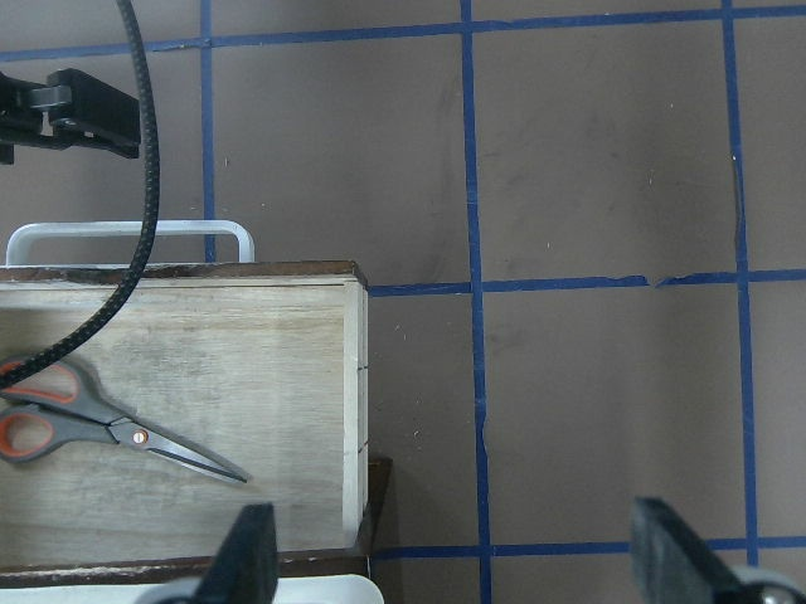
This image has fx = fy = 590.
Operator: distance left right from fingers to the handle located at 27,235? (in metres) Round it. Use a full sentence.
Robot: The lateral shift required before the jaws line up with the handle located at 27,235 is 0.28m to the left.
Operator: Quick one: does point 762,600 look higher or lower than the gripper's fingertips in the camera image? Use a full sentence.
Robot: Point 762,600 is lower in the camera image.
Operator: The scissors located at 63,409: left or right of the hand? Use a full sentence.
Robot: Compared with the jaws, the scissors located at 63,409 is off to the left.
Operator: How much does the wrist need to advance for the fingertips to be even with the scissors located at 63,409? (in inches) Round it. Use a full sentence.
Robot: Looking down the gripper's axis, the fingertips are behind the scissors located at 63,409 by 10in.
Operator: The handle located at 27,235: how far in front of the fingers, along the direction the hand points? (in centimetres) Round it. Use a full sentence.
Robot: Along where the gripper points, the separation between its tips and the handle located at 27,235 is 26cm.
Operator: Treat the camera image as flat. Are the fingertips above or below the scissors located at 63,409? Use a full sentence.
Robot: The fingertips appear below the scissors located at 63,409 in the camera image.
